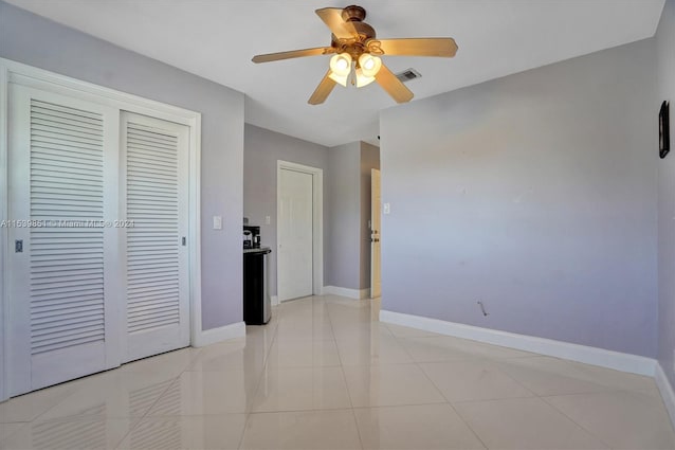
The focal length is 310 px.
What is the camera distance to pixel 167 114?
266 centimetres

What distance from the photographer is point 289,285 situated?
4759 mm

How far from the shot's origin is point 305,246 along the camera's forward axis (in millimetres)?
5008

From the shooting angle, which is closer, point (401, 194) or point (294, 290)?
point (401, 194)

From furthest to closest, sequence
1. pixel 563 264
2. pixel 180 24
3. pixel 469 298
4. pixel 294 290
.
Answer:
pixel 294 290 → pixel 469 298 → pixel 563 264 → pixel 180 24

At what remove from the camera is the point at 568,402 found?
6.30ft

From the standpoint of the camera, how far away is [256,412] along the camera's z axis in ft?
5.94

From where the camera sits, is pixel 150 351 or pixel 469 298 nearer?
pixel 150 351

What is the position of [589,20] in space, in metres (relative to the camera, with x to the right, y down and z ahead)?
(1.70, -1.37, 2.05)

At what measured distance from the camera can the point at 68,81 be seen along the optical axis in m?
2.14

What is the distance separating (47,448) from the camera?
1.52 m

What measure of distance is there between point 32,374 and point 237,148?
230 cm

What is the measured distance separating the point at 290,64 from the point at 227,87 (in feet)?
2.70

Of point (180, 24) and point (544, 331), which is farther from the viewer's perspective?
point (544, 331)

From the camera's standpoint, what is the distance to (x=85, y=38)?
221cm

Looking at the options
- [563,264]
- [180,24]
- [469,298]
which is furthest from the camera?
[469,298]

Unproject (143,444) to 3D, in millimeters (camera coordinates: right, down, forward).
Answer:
(-982, 1108, 1549)

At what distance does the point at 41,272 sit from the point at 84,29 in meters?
1.72

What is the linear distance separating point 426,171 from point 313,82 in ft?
4.90

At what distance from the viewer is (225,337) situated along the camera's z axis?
3.01 metres

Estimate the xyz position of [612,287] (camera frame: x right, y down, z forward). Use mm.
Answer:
(2119, 483, 2362)

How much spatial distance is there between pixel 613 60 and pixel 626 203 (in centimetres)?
112

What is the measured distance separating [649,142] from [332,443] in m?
2.96
